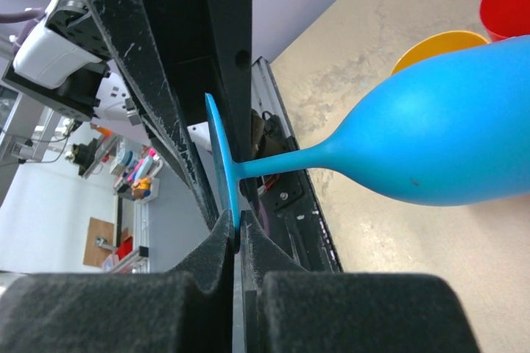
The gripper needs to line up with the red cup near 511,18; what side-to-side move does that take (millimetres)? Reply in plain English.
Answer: I need to move sideways to line up with the red cup near 511,18, and the move is 228 millimetres right.
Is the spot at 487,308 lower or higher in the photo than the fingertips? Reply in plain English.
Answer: In the photo, the spot at 487,308 appears lower than the fingertips.
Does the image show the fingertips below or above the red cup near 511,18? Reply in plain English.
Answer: The fingertips appear below the red cup near 511,18 in the image.
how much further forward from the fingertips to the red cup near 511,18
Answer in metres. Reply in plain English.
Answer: The remaining forward travel before the fingers are even with the red cup near 511,18 is 0.19 metres.
